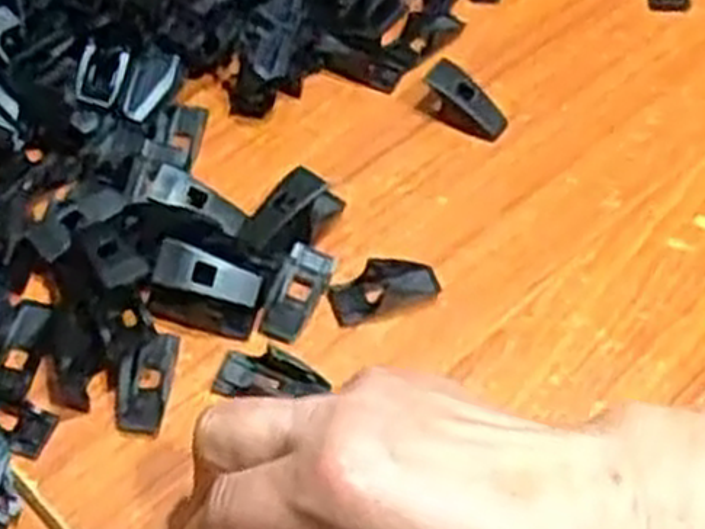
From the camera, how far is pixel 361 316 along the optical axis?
433 millimetres

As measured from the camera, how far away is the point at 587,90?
0.52 metres

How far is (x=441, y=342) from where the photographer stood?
43.0cm

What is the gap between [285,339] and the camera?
0.42 m

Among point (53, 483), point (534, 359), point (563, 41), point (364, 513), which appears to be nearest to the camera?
point (364, 513)

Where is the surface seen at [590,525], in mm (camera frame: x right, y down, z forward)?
(64, 70, 304)

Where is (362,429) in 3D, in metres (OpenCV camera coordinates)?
(0.003, 0.045, 0.309)

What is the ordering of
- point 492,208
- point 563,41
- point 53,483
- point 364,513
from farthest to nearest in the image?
1. point 563,41
2. point 492,208
3. point 53,483
4. point 364,513

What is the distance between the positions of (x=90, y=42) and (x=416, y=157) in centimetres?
14.8

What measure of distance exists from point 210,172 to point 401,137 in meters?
0.09

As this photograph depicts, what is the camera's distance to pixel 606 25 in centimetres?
55.0

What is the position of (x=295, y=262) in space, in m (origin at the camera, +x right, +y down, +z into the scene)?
(-0.022, -0.001, 0.443)

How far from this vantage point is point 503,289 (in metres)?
0.45

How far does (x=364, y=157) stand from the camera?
488 millimetres

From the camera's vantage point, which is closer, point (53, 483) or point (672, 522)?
point (672, 522)

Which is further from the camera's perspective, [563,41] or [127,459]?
[563,41]

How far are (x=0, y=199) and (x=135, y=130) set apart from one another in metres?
0.06

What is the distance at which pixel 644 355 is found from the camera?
1.414ft

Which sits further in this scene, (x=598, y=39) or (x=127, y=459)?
(x=598, y=39)

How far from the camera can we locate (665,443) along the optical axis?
0.32m

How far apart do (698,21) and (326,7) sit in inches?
7.12

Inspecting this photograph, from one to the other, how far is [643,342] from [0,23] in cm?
28.9

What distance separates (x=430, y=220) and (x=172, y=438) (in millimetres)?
142
